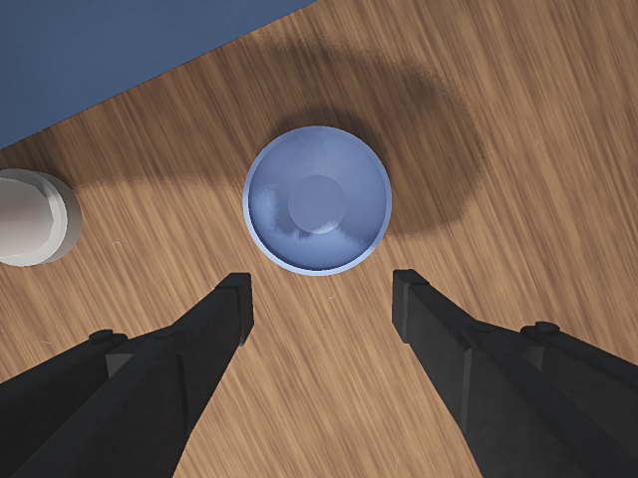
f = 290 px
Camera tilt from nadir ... 4 degrees
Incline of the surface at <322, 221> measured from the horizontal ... 0 degrees
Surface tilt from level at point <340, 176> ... 32 degrees
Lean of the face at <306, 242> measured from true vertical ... 55 degrees
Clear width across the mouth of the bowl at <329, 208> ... 5 inches
